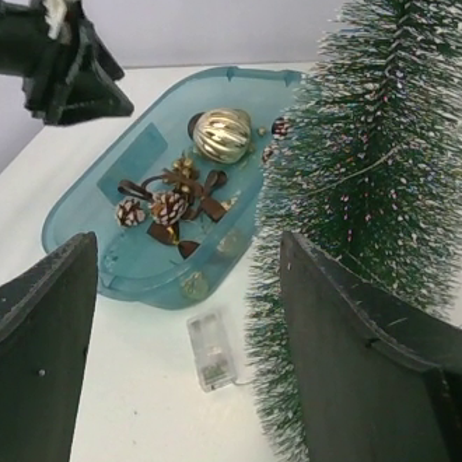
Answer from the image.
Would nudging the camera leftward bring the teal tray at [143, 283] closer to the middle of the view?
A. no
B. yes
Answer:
B
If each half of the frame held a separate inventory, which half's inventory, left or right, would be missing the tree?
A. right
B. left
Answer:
B
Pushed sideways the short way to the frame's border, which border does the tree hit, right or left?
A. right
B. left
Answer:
A
